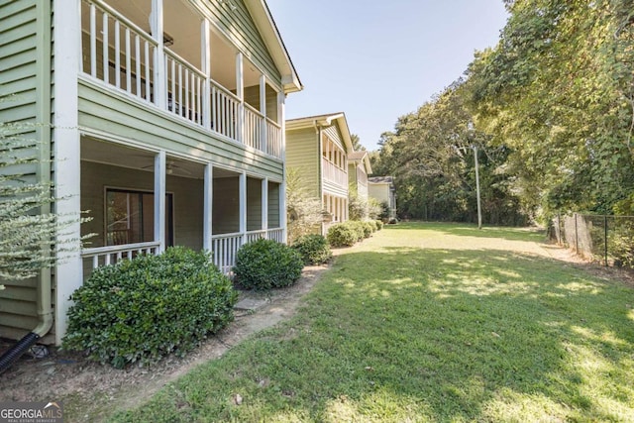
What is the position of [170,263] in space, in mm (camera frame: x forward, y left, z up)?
(3896, 2005, -707)

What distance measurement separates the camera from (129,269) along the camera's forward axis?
3.44m

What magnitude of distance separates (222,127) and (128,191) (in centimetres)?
269

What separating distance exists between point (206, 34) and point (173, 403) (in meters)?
6.18

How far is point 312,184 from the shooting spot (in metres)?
13.4

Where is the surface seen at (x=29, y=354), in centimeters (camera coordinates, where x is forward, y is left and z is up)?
(318, 322, -160)

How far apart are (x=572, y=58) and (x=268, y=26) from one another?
289 inches

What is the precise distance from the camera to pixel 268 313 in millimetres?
4793

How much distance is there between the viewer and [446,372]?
118 inches

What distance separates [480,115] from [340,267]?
7.12 metres

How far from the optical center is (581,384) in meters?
2.85

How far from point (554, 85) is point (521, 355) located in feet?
23.8

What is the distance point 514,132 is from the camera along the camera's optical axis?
10.5m

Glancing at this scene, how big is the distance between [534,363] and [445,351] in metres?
0.93

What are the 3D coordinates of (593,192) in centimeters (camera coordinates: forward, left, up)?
(709, -691, 47)

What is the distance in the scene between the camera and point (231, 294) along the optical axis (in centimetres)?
396

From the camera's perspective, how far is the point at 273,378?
2.88 meters

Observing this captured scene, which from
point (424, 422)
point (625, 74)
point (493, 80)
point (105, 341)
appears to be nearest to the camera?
point (424, 422)

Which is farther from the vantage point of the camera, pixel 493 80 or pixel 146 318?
pixel 493 80

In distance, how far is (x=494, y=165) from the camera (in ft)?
91.9

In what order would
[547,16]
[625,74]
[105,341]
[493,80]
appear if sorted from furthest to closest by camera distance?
1. [493,80]
2. [547,16]
3. [625,74]
4. [105,341]

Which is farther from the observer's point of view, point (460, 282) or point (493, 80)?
point (493, 80)

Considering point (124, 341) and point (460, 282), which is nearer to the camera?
point (124, 341)
